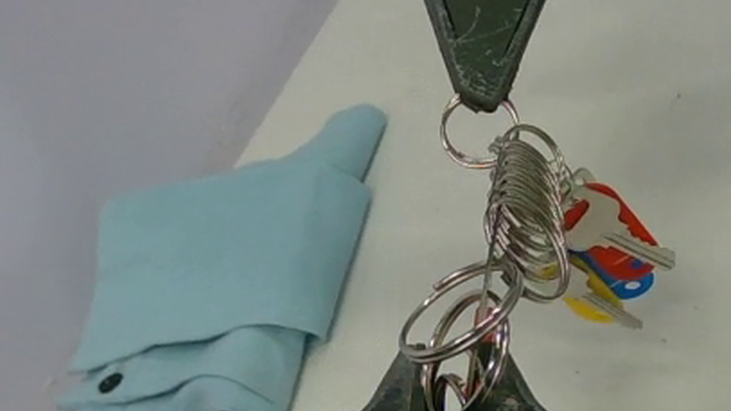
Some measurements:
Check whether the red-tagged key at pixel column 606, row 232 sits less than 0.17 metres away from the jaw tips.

Yes

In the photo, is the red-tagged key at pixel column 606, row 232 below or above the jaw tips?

Above

